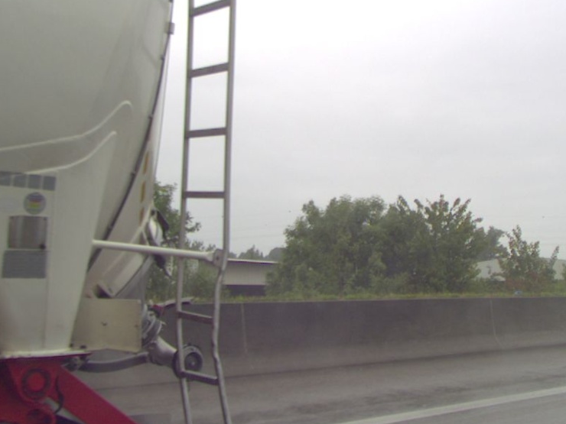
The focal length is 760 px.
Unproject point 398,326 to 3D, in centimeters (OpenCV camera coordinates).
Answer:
(217, 209, 1428)

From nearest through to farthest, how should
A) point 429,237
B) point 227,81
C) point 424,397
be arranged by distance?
1. point 227,81
2. point 424,397
3. point 429,237

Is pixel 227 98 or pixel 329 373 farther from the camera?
pixel 329 373

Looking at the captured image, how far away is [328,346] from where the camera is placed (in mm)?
13007

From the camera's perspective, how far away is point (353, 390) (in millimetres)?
9998

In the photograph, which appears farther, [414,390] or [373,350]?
[373,350]

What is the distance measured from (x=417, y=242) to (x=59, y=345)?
78.0 ft

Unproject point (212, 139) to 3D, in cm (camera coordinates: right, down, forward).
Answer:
(-33, -32, 361)

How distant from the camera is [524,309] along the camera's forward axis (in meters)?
17.1

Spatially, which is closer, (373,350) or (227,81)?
(227,81)

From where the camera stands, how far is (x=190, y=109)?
10.2ft

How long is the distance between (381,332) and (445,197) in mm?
14820

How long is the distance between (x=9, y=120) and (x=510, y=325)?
15540 mm

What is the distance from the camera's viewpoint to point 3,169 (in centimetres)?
255

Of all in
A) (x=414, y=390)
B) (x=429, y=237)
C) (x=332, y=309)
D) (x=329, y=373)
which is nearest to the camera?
(x=414, y=390)

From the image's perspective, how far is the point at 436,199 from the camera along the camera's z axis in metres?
26.6

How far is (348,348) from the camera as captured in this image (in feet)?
43.6

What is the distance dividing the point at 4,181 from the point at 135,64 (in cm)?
66

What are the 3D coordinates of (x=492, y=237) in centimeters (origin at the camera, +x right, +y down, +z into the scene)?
(755, 95, 2762)

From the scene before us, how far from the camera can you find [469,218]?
1051 inches

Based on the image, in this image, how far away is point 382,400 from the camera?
9.05 m

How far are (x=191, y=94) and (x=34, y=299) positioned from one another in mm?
996

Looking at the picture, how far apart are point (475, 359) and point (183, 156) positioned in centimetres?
1186
